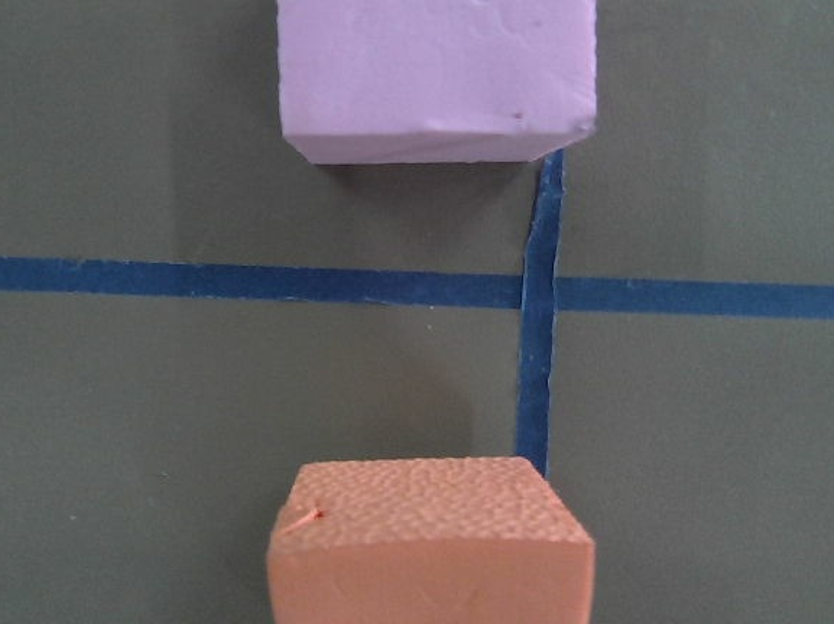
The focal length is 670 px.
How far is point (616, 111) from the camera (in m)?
0.188
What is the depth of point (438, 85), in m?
0.130
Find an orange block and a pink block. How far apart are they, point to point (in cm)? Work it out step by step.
Orange block: pixel (428, 545), depth ~ 11.8 cm
Pink block: pixel (435, 38), depth ~ 12.9 cm
Gap in the image plane ~ 9.3 cm
Depth gap = 12.9 - 11.8 = 1.1 cm
Total distance = sqrt(gap in the image plane**2 + depth gap**2) = sqrt(9.3**2 + 1.1**2) = 9.4 cm
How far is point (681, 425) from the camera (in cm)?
19.4
